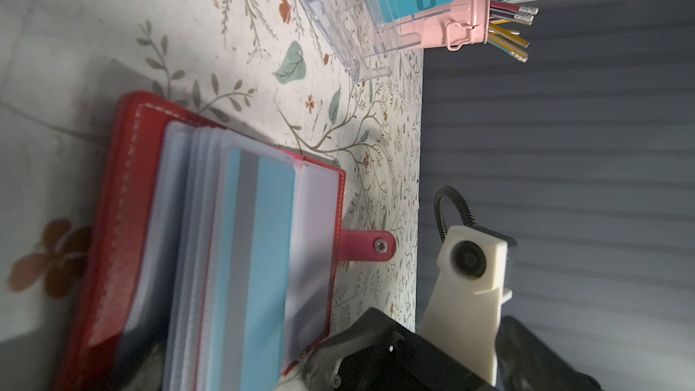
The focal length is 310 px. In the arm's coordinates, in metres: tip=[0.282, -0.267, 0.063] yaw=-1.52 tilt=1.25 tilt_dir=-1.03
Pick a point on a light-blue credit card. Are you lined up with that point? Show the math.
Light-blue credit card: pixel (269, 264)
Going straight down, the gripper lands at: (248, 319)
Gap right in the image ~ 0.014 m
Gap up in the image ~ 0.013 m
Image right, in the arm's axes = (cos(yaw), sin(yaw)) = (cos(-1.52), sin(-1.52)) = (0.051, -0.999)
Image up, in the arm's axes = (-sin(yaw), cos(yaw)) = (0.999, 0.051)
Move = gap right * image right + gap up * image up = 0.014 * (0.051, -0.999) + 0.013 * (0.999, 0.051) = (0.014, -0.013) m
Target = tip + move = (0.282, -0.267) + (0.014, -0.013) = (0.296, -0.280) m
Distance to move = sqrt(0.014**2 + (-0.013)**2) = 0.019 m
Lined up (within 0.02 m)? 0.019 < 0.02, so yes
